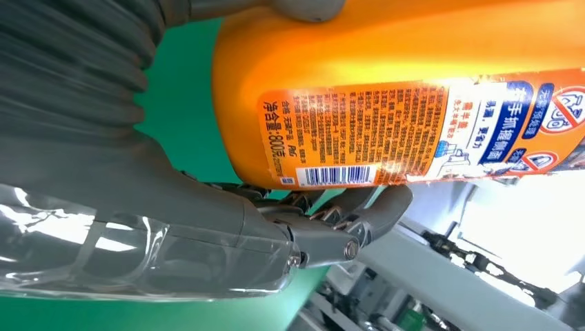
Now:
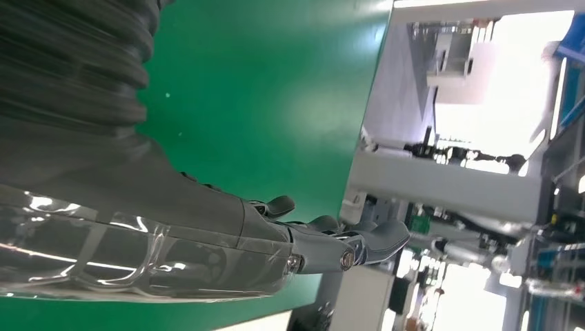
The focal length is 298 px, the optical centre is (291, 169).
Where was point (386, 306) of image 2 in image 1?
out of view
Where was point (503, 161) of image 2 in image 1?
[527, 291]
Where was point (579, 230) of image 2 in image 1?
out of view
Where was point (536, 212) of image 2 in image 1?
out of view
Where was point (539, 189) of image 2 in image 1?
out of view
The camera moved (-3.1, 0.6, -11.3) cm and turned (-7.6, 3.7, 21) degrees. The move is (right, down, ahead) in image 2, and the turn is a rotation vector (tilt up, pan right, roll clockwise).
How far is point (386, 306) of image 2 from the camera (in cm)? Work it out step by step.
Same point in image 1: out of view, so can't triangulate
Depth by eye ~ 189.1 cm
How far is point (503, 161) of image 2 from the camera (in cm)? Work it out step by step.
Same point in image 1: (527, 291)
Lens distortion: small
Corrected for the turn = (527, 291) rotated by (7.6, -3.7, -21) degrees = (511, 162)
Shift in x = 511 - 503 = 8 px, too small to triangulate
Depth by eye ~ 142.3 cm
